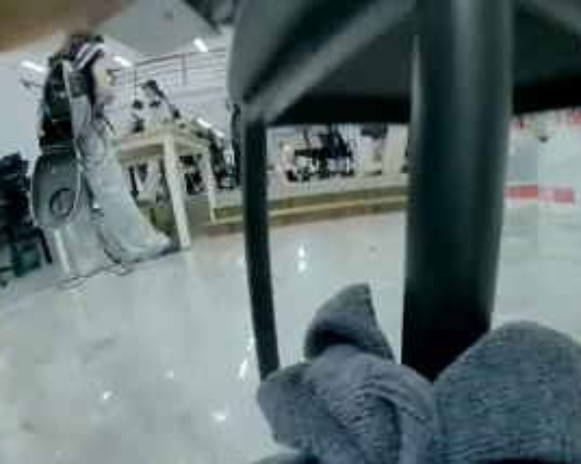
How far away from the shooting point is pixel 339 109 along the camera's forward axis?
390 mm

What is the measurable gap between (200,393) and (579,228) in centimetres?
120.1

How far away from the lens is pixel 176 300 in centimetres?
114.4

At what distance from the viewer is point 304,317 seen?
828mm

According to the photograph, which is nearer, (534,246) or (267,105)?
(267,105)

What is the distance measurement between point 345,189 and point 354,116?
2.41 meters

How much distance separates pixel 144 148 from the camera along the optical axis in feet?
7.23

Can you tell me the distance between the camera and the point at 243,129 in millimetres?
367

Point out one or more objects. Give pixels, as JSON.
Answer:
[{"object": "cloth", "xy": [434, 434]}, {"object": "dark chair leg", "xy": [452, 107]}]

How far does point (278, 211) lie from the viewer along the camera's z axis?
2.62 m

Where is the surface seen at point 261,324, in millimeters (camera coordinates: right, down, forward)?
(-38, 108, 402)

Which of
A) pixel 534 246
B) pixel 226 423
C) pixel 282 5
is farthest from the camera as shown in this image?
pixel 534 246

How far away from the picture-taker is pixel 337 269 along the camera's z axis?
1.19 m

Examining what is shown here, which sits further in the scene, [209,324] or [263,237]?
[209,324]

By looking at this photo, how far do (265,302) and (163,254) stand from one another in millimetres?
1811

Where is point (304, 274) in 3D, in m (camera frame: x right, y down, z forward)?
(0.047, 0.150, 1.205)

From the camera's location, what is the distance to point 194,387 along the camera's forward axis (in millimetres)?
586

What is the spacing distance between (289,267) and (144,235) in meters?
1.08
